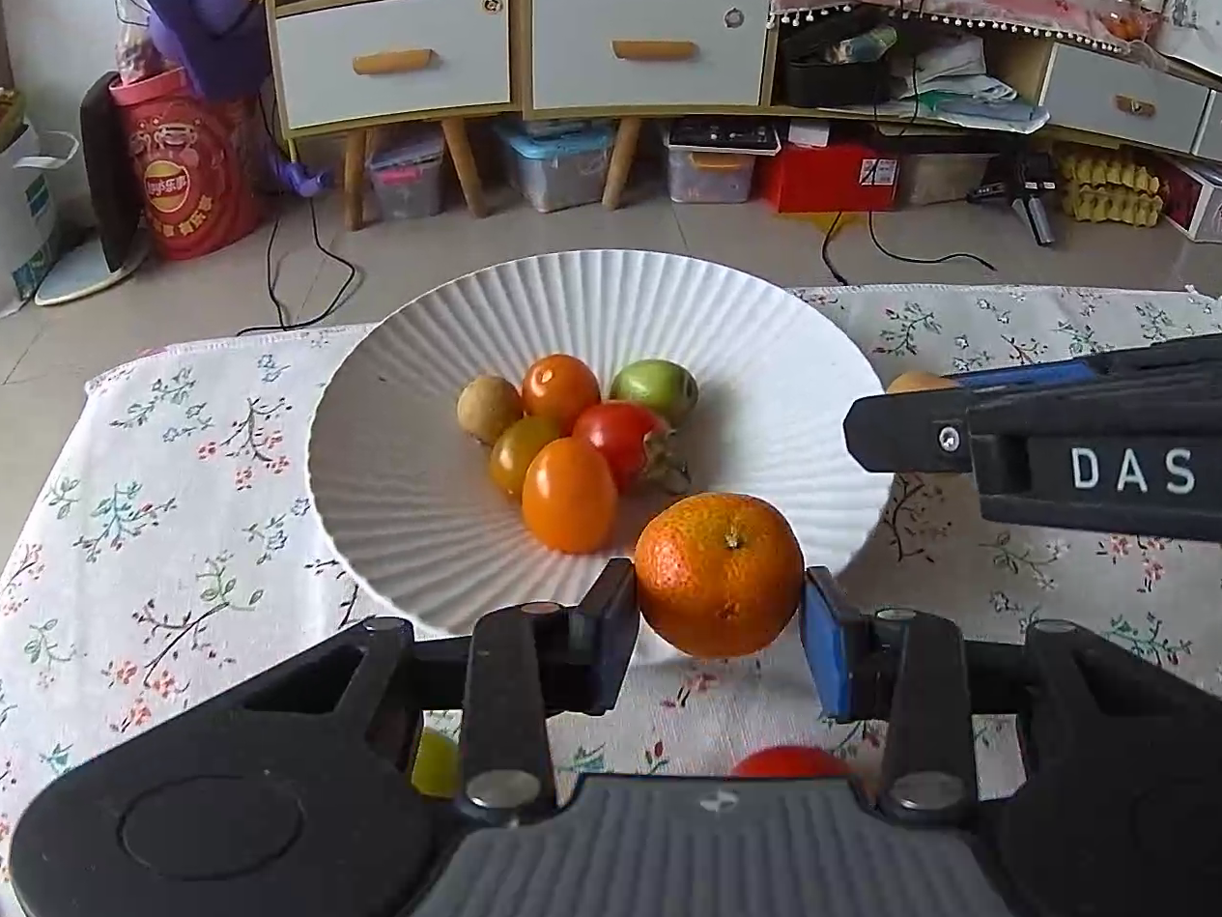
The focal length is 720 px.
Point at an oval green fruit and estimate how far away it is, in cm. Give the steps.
Pixel: (661, 386)
Edge pixels: (621, 370), (694, 404)
Size in the image = √((694 - 621)² + (404 - 370)²) = 81 px
Physical size ≈ 3.1 cm
Depth = focal length · physical size / size in the image = 720 · 3.1 / 81 = 27.6 cm
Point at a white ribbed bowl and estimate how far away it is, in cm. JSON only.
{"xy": [409, 504], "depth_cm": 22.3}
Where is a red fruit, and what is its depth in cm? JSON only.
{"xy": [779, 761], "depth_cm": 16.7}
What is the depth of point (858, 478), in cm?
23.2
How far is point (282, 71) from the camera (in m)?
0.823
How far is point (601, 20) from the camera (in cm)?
91.5
